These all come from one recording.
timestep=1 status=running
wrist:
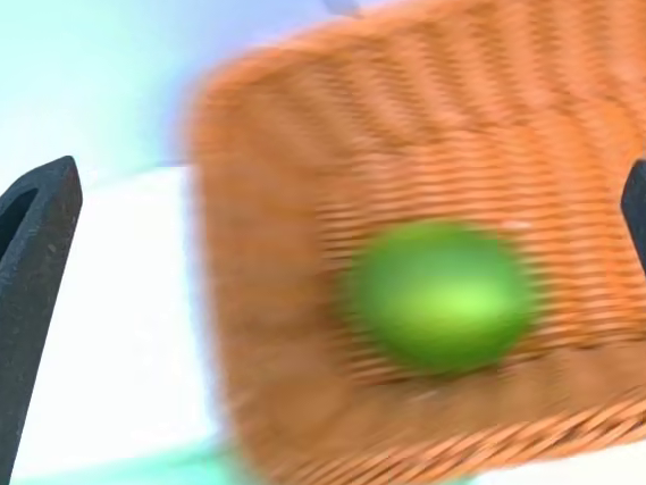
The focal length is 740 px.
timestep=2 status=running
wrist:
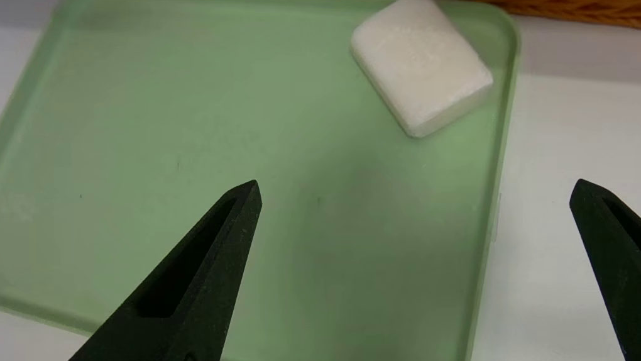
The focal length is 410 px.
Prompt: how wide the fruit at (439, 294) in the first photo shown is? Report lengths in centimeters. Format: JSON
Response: {"value_cm": 8.5}

